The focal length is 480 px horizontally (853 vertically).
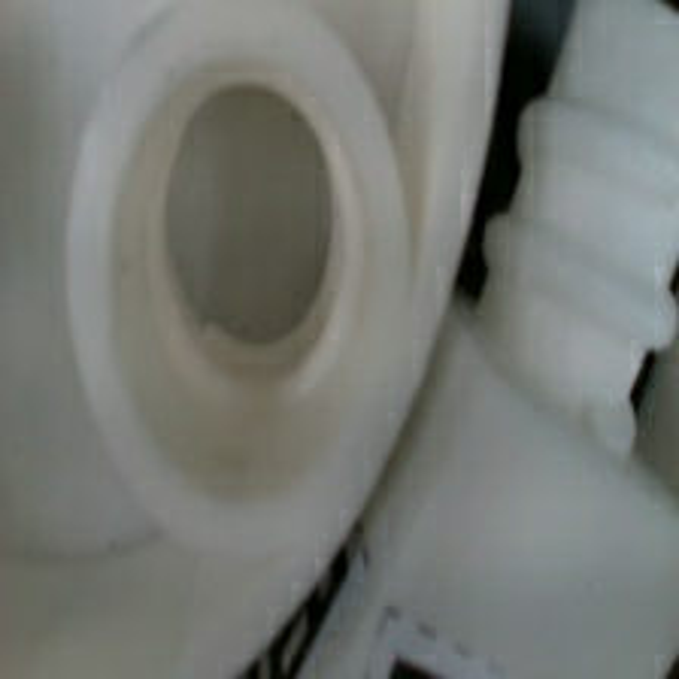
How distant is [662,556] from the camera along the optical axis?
62 mm

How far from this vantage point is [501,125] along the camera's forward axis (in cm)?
7.5
